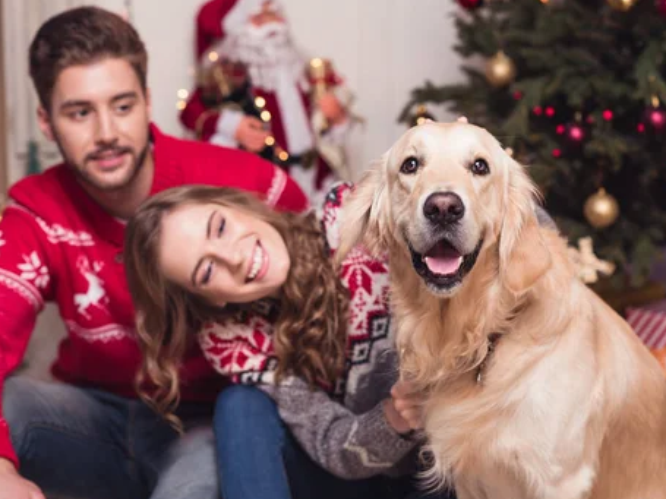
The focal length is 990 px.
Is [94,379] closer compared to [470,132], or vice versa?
[470,132]

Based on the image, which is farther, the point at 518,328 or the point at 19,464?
the point at 19,464

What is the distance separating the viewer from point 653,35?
261 centimetres

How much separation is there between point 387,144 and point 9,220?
2.17m

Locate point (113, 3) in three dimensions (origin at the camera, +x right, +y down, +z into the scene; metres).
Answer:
(-0.80, -0.89, 3.60)

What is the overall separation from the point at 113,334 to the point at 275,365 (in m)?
0.39

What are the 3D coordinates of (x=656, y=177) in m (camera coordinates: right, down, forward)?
(0.93, -0.21, 2.87)

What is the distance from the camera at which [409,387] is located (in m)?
1.45

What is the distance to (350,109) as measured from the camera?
365cm

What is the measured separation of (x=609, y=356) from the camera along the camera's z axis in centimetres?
138

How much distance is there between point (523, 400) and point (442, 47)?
2.63m

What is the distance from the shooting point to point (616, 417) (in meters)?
1.38

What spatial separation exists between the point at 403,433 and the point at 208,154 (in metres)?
0.78

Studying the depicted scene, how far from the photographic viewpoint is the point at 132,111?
188 centimetres

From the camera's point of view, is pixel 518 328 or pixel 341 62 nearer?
pixel 518 328

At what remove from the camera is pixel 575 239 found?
2698mm

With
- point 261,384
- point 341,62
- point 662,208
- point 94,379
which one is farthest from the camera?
point 341,62

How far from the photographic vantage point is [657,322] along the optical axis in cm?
291

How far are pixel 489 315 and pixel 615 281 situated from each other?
145 cm

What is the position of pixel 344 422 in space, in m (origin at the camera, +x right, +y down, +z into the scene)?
(0.02, 0.28, 1.61)

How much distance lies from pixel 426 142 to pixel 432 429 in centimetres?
41

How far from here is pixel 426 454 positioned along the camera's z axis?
1624 millimetres

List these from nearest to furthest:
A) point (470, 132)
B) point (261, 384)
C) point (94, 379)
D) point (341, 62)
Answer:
point (470, 132), point (261, 384), point (94, 379), point (341, 62)
